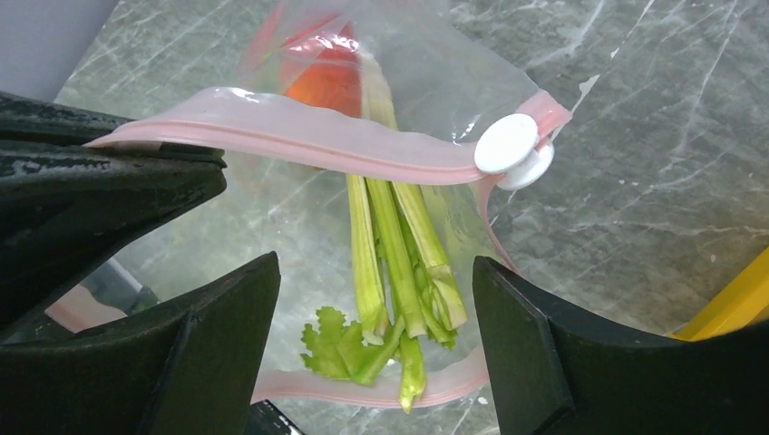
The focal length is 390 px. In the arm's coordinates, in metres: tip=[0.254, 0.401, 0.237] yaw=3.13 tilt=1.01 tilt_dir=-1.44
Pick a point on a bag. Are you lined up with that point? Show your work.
Bag: at (452, 86)
Going straight down, the gripper lands at: (440, 265)
Error right in the image ~ 0.015 m
Error up in the image ~ 0.169 m
Image right, in the arm's axes = (cos(yaw), sin(yaw)) = (cos(3.13), sin(3.13)) = (-1.000, 0.012)
Image up, in the arm's axes = (-sin(yaw), cos(yaw)) = (-0.012, -1.000)
Move = error right * image right + error up * image up = 0.015 * (-1.000, 0.012) + 0.169 * (-0.012, -1.000) = (-0.017, -0.169) m
New position = tip + move = (0.254, 0.401) + (-0.017, -0.169) = (0.237, 0.232) m
Length of the move = sqrt((-0.017)**2 + (-0.169)**2) = 0.170 m
Lined up (within 0.02 m)? 0.170 >= 0.02, so no
